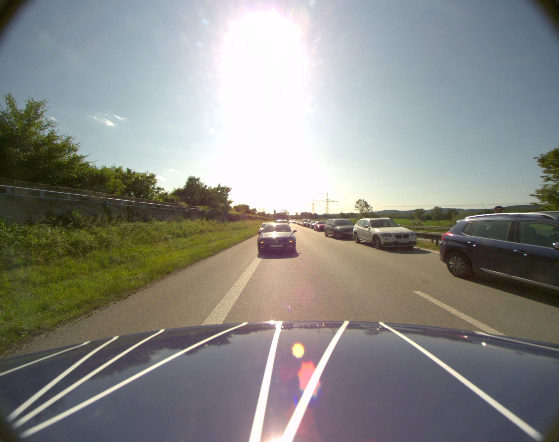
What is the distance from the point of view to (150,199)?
14.3 m

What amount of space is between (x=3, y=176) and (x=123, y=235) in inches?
158

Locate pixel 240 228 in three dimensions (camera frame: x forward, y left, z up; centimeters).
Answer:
(2986, 611, -80)

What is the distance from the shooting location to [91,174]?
9.84 metres

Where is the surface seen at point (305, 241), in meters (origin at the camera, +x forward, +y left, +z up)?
(15.14, -1.95, -1.42)

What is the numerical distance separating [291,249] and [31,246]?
852 cm

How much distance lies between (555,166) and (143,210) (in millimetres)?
33336

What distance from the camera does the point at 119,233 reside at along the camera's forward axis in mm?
9205

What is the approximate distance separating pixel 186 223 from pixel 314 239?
10.6m

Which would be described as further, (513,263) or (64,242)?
(64,242)

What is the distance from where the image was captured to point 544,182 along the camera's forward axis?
18557 mm

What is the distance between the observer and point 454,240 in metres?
4.94

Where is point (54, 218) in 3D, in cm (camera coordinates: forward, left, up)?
(744, 859, 19)

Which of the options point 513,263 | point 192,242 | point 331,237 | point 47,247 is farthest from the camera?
point 331,237

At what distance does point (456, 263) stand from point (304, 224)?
142 ft

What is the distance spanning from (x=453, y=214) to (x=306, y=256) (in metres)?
28.7

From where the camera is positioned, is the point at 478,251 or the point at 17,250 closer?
the point at 478,251

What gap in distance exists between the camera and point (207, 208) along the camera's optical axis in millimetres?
22440

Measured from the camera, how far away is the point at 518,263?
3557mm

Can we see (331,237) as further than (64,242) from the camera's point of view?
Yes

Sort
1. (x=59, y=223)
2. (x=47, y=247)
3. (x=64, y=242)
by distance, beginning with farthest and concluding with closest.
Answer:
(x=59, y=223) → (x=64, y=242) → (x=47, y=247)

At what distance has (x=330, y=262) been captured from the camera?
7.56m

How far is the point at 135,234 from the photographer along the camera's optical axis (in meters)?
10.1
